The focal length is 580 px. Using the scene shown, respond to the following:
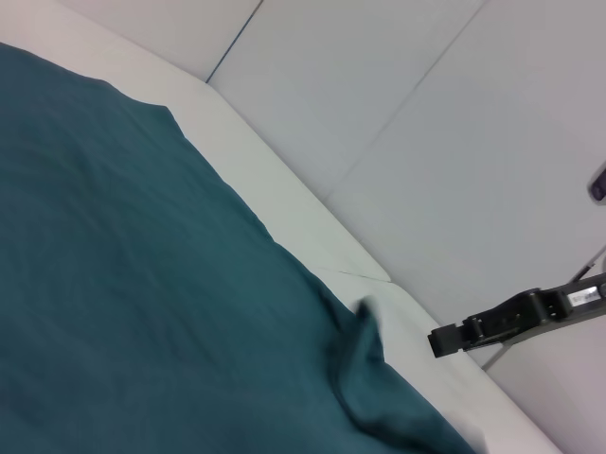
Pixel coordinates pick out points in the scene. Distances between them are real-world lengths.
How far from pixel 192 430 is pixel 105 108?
1.407ft

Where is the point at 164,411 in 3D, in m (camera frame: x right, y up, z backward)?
(-0.071, -0.097, -0.310)

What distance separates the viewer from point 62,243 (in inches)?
14.97

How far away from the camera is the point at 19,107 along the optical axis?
1.635 ft

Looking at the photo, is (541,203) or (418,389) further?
(541,203)

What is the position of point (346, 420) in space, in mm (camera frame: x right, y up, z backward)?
(37, -142, -433)

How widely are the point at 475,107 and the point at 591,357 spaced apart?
1.256 feet

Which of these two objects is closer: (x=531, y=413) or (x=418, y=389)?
(x=418, y=389)

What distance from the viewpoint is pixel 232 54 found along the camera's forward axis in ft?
3.699

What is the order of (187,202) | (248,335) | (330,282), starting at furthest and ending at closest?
(330,282)
(187,202)
(248,335)

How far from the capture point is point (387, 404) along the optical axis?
48.6cm

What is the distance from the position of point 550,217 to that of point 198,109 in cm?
55.2

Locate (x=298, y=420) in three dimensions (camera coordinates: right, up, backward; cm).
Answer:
(0.1, -12.6, -38.6)

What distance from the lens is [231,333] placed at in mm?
427

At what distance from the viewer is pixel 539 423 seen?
2.523 ft

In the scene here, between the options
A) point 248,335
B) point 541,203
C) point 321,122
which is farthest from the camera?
point 321,122

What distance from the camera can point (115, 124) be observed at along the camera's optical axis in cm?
61.6

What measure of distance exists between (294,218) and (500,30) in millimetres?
417

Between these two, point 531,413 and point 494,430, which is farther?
point 531,413

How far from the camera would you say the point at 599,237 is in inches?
29.71

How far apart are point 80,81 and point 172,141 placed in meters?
0.120

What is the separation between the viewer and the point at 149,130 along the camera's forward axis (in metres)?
0.672

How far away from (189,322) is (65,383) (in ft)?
0.411
